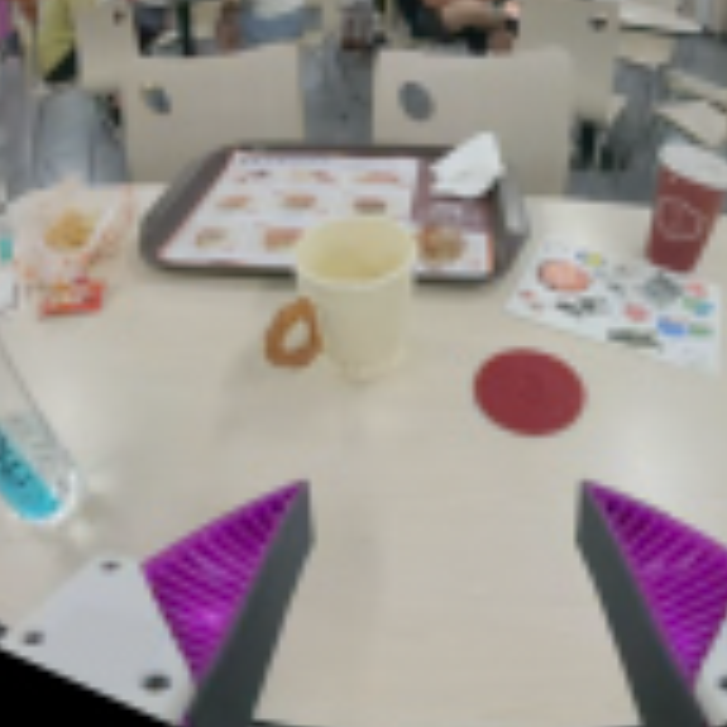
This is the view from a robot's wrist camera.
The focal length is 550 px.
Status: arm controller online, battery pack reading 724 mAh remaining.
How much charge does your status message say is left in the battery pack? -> 724 mAh
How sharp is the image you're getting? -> It is quite blurry, so fine details and small print can't be made out.
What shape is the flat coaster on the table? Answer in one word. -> Round
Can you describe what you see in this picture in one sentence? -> A gripper with purple ridged fingers reaches over a pale table holding a cream mug, a round red coaster, a tray with a printed paper liner, a paper cup and a clear bottle, with chairs behind it.
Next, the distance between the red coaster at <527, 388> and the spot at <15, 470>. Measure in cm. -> 39.1 cm
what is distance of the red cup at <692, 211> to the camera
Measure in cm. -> 46.5 cm
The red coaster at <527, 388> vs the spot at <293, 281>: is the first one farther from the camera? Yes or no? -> no
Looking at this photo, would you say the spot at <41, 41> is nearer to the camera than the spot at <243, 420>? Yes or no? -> no
